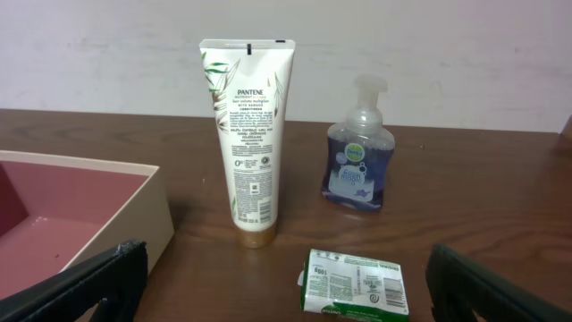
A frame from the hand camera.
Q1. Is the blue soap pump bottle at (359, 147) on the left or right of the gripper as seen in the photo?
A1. Right

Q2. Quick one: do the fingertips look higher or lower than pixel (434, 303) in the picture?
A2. Higher

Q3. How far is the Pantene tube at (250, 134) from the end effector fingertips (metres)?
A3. 0.171 m

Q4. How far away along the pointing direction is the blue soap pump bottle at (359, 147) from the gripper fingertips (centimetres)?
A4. 23.4 cm

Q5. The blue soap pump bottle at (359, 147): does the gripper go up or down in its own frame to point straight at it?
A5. Down

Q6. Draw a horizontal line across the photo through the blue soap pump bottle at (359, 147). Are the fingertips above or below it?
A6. Below

